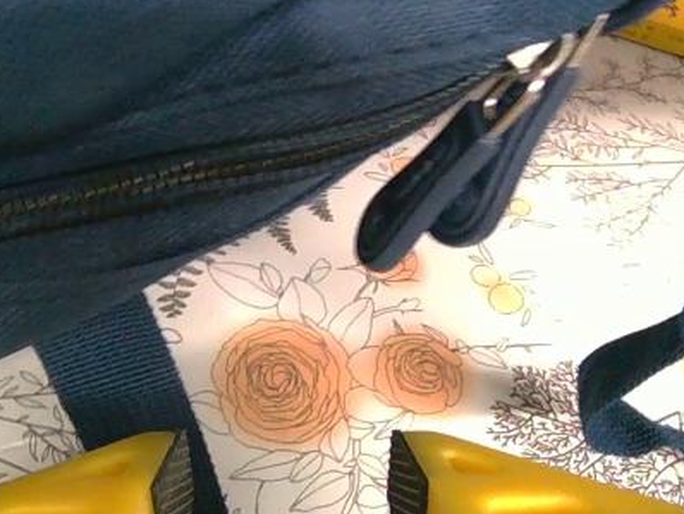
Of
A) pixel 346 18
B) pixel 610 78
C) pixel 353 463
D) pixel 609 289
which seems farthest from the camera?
pixel 610 78

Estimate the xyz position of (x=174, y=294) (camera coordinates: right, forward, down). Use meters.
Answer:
(-0.052, 0.205, 0.012)

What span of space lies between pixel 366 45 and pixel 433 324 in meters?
0.16

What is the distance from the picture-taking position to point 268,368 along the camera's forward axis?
19.7cm

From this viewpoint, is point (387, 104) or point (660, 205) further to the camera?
point (660, 205)

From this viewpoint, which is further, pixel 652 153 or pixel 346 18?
pixel 652 153

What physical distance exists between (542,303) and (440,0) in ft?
0.57

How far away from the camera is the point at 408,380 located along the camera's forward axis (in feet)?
0.67

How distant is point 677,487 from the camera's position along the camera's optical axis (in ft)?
0.66

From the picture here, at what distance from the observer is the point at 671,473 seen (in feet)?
0.66

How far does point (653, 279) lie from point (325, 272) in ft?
0.38

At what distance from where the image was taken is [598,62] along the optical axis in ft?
1.04

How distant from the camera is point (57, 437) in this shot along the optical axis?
0.570 feet

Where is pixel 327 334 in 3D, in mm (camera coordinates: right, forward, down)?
(-5, 207, 23)

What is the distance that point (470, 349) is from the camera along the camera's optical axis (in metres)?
0.21

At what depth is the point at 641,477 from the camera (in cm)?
19.9

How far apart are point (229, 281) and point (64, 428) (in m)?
0.07

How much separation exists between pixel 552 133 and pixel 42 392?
217 millimetres

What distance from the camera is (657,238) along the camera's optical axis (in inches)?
10.09

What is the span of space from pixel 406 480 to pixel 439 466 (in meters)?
0.01

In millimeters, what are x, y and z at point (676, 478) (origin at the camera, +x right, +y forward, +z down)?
(94, 201, 62)

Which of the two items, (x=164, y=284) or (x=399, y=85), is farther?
(x=164, y=284)

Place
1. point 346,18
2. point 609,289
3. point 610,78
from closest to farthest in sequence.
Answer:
point 346,18 < point 609,289 < point 610,78
